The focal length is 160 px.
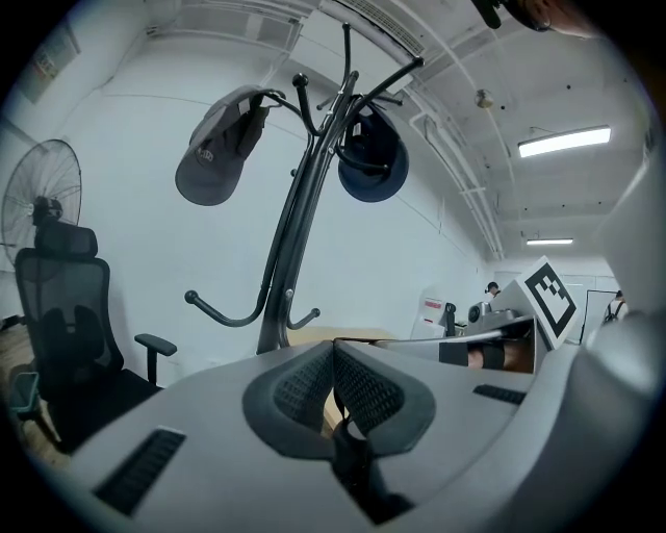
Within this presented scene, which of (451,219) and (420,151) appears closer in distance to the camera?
(420,151)

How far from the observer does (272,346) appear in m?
0.212

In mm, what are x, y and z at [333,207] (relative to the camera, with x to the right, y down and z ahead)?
(1, -476, 1240)

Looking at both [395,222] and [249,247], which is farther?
[395,222]

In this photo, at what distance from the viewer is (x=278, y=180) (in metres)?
1.010

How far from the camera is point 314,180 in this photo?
0.234m

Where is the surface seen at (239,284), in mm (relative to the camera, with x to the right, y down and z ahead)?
(-611, 123, 939)

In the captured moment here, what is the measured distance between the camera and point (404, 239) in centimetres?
167.4

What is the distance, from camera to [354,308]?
1.393 m

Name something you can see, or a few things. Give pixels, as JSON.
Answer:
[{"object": "thin black strap", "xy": [344, 435]}]

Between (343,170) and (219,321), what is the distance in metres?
0.346

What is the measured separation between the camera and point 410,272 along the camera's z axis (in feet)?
5.762

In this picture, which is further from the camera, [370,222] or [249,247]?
[370,222]

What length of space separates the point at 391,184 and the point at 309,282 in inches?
39.11

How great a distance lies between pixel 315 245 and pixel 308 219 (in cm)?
95.7

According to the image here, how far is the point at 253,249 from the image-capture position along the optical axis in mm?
969

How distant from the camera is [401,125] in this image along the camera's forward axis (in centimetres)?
161.3

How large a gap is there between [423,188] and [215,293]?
8.241ft
